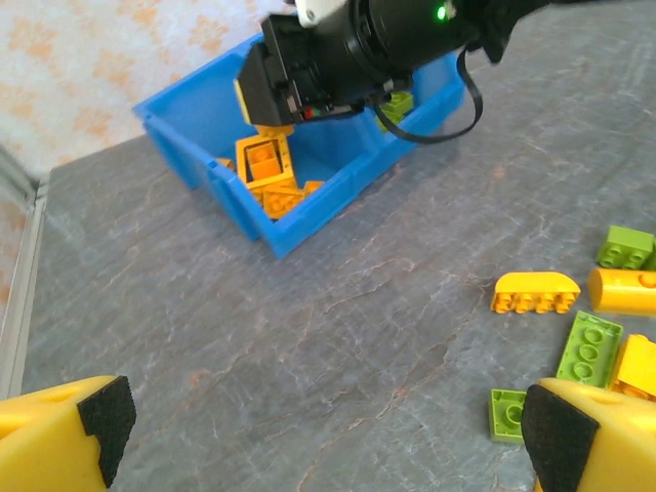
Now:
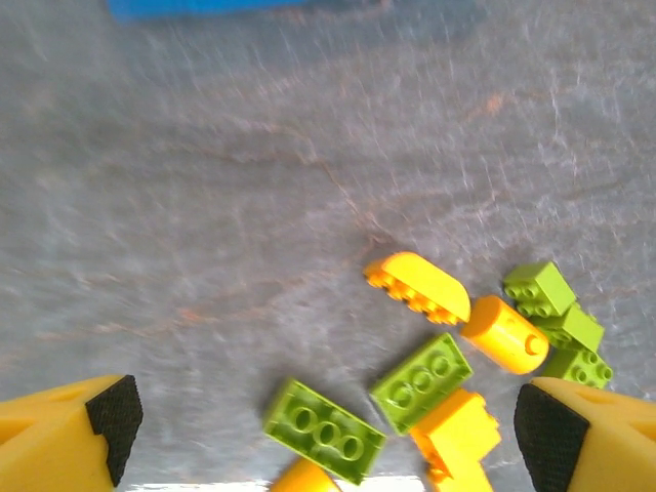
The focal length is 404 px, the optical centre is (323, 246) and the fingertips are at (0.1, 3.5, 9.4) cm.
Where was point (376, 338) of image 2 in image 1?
[533, 345]
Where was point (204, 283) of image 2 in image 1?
[396, 368]
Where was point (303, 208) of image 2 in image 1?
[426, 294]
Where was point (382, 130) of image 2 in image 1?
[443, 228]
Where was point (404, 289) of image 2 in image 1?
[521, 297]
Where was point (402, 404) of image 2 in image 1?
[587, 375]
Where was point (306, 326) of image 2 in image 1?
[478, 361]
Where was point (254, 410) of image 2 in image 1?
[482, 435]
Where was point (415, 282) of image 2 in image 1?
[524, 287]
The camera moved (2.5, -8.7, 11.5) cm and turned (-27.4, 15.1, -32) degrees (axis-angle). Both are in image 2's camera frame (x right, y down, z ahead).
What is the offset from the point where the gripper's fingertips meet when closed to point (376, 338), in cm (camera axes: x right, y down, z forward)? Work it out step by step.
Match in image 1: (533, 345)
Lens distortion: small
With the camera's turn undone = (533, 345) rotated by (27.4, -15.1, 32) degrees = (386, 215)
Disparity in y = 215 - 338 = -123 px
Pixels from centre = 215 - 246 = -31 px
Depth = (focal length * move down - pixels from centre * move ahead) / disparity = (404 * (-8.7) - (-31) * 11.5) / (-123) = (-3514.8 - (-356.5)) / (-123) = -3158.3 / (-123) = 25.7 cm
Right of the camera = (x - centre x) * depth / focal length = (376 - 323) * 25.7 / 404 = 3.4 cm
Down from the camera = (y - centre y) * depth / focal length = (338 - 246) * 25.7 / 404 = 5.9 cm
Offset = (right, down, depth) - fingertips = (3.4, 5.9, 25.7) - (0.1, 3.5, 9.4) = (3.3, 2.4, 16.3) cm
Is that point where the fingertips would close? no
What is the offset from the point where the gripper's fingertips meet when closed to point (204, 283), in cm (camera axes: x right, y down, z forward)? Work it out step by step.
Match in image 1: (396, 368)
Lens distortion: small
With the camera's turn undone = (396, 368) rotated by (27.4, -15.1, 32) degrees = (271, 169)
Disparity in y = 169 - 283 = -114 px
Pixels from centre = 169 - 246 = -77 px
Depth = (focal length * move down - pixels from centre * move ahead) / disparity = (404 * (-8.7) - (-77) * 11.5) / (-114) = (-3514.8 - (-885.5)) / (-114) = -2629.3 / (-114) = 23.1 cm
Right of the camera = (x - centre x) * depth / focal length = (204 - 323) * 23.1 / 404 = -6.8 cm
Down from the camera = (y - centre y) * depth / focal length = (283 - 246) * 23.1 / 404 = 2.1 cm
Offset = (right, down, depth) - fingertips = (-6.8, 2.1, 23.1) - (0.1, 3.5, 9.4) = (-6.9, -1.4, 13.7) cm
Is that point where the fingertips would close? no
